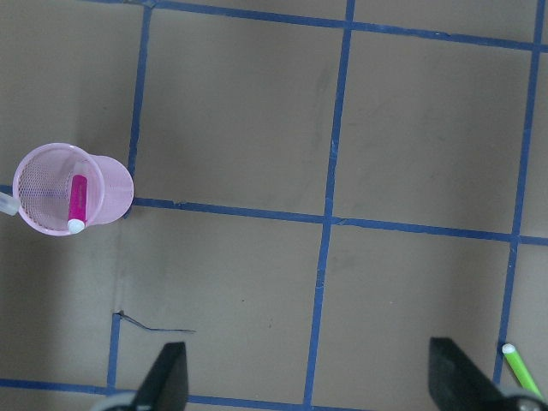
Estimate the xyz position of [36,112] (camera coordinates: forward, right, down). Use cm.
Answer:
(47.9, -28.9, -11.2)

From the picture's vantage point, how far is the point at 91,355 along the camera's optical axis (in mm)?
492

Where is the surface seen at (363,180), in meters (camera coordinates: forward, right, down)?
(0.492, 0.108, -0.031)

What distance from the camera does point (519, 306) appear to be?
0.50 m

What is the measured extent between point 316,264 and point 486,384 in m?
0.38

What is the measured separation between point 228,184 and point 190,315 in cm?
16.9

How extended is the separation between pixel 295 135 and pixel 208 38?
0.517 ft

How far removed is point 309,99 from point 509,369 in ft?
1.39

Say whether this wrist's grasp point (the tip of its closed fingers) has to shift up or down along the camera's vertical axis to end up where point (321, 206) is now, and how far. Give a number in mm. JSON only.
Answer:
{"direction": "up", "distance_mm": 56}

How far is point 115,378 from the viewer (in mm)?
494

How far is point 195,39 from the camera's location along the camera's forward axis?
48.1 cm

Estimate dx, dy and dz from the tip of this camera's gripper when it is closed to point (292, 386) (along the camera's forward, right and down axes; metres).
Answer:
(0.339, 0.009, 0.169)

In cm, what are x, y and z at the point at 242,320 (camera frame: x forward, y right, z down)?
(49.5, -4.1, 14.3)

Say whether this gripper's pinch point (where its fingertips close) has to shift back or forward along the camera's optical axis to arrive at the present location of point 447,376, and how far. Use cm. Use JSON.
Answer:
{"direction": "back", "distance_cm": 3.1}

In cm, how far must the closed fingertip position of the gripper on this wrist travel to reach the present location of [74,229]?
30.4

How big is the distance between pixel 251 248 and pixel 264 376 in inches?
6.34

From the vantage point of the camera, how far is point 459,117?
49.2cm

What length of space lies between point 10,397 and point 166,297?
0.763 feet

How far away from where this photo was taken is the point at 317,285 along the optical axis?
0.49 metres

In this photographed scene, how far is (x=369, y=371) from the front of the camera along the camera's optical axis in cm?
50.1

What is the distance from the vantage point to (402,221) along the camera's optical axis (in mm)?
495

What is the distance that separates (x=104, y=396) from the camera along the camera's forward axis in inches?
19.46
